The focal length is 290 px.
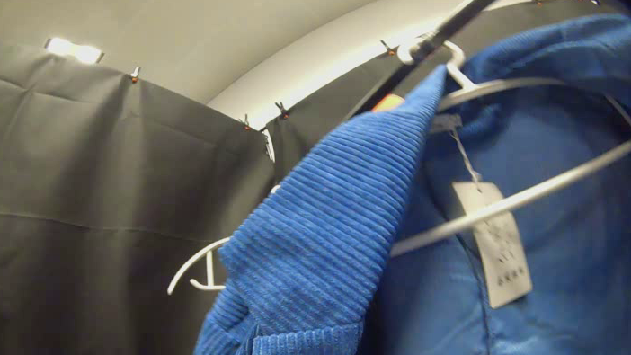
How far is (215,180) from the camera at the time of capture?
0.94 meters

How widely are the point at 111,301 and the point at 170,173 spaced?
47.0cm

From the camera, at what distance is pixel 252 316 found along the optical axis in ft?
0.34

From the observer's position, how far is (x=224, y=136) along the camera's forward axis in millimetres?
1088

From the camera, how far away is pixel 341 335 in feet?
0.30

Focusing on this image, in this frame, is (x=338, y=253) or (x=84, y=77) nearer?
(x=338, y=253)

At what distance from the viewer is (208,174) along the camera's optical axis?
92.8cm

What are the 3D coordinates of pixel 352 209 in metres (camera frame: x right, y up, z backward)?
(0.015, -0.014, -0.114)

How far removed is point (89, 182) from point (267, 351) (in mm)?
756

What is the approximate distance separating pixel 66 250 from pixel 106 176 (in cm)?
26.0

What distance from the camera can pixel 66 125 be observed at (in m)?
0.58

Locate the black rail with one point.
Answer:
(470, 10)

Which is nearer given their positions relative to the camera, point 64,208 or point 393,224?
point 393,224

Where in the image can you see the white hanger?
[524,194]

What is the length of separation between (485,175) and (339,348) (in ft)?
0.53

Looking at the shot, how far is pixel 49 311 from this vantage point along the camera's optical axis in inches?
13.61

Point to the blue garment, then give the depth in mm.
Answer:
(308, 261), 104 mm

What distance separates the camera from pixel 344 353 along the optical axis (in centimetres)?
9.2

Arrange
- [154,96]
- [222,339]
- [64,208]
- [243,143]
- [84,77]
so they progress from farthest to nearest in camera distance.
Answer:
[243,143] → [154,96] → [84,77] → [64,208] → [222,339]

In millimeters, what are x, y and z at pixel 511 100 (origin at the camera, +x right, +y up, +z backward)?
(144, 72, -169)
